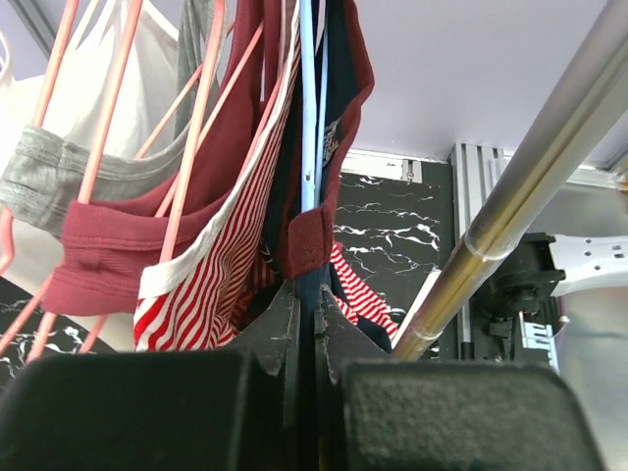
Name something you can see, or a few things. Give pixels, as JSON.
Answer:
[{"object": "pole among pink hangers", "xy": [196, 128]}, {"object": "pale blue hanger", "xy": [309, 118]}]

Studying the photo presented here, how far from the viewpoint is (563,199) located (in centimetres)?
67.5

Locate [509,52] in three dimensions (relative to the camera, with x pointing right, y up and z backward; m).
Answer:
(0.290, 0.279, -0.565)

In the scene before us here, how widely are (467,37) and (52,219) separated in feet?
1.92

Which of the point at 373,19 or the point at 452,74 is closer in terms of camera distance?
the point at 373,19

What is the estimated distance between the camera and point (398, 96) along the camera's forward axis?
2.167 ft

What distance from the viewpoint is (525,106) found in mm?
641

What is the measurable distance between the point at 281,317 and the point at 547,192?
3.85 inches

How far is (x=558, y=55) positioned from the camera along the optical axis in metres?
0.56

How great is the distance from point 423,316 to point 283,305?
6.48 inches

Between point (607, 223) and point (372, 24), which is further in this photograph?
point (607, 223)

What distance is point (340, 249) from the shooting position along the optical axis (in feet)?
1.99

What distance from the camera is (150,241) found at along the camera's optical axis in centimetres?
18.5

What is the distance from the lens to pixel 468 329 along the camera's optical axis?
0.55 metres

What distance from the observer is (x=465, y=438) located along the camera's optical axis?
1.21 inches

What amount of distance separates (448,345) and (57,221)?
0.51m

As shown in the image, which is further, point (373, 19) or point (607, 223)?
point (607, 223)

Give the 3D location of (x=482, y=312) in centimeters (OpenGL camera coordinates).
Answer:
(24.4, -10.7, -55.6)
